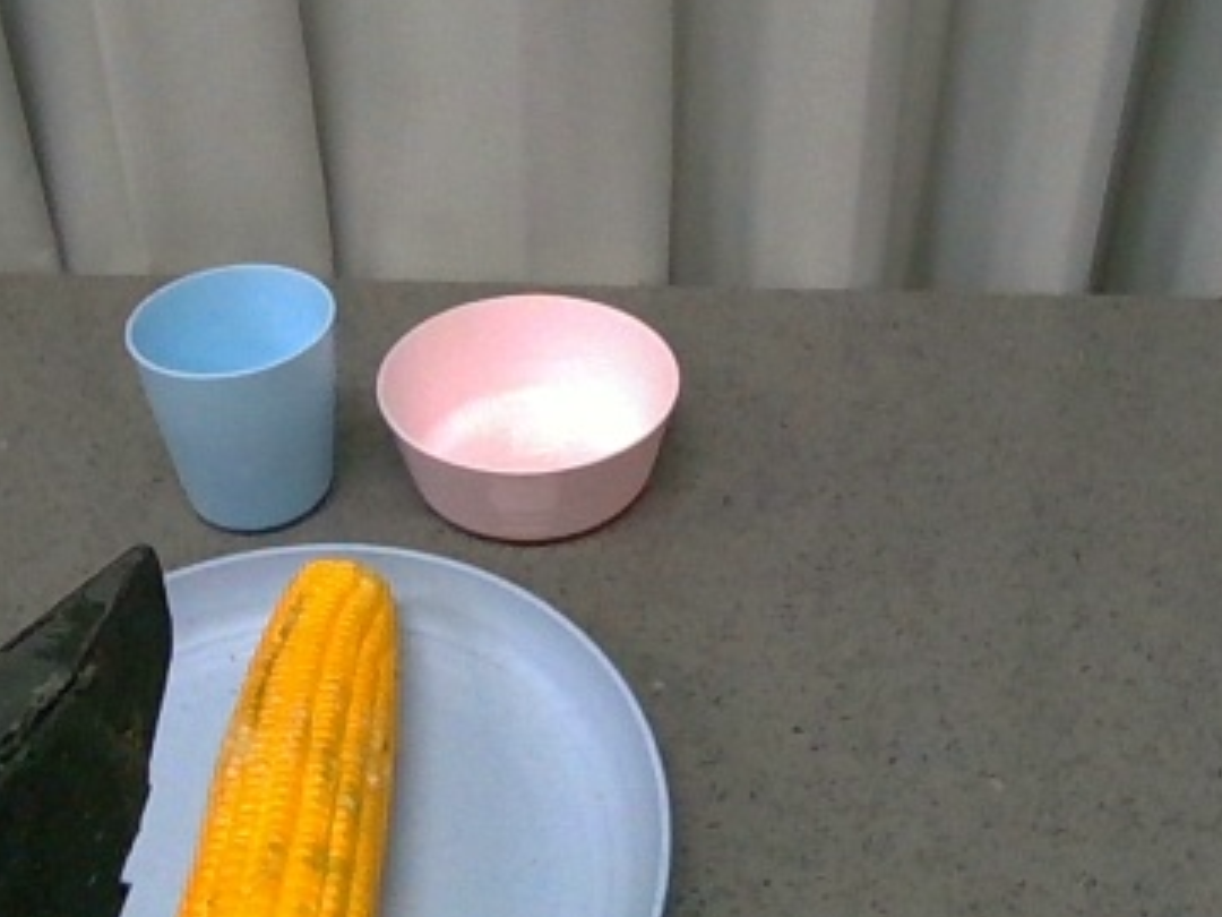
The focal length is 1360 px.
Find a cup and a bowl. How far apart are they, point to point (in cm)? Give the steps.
Cup: at (191, 337), depth ~ 52.8 cm
Bowl: at (524, 405), depth ~ 58.6 cm
Gap in the image plane ~ 13.1 cm
Depth gap = 58.6 - 52.8 = 5.8 cm
Distance = sqrt(gap in the image plane**2 + depth gap**2) = sqrt(13.1**2 + 5.8**2) = 14.3 cm
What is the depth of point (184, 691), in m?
0.45
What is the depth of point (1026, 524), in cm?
52.5
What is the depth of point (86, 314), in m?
0.66
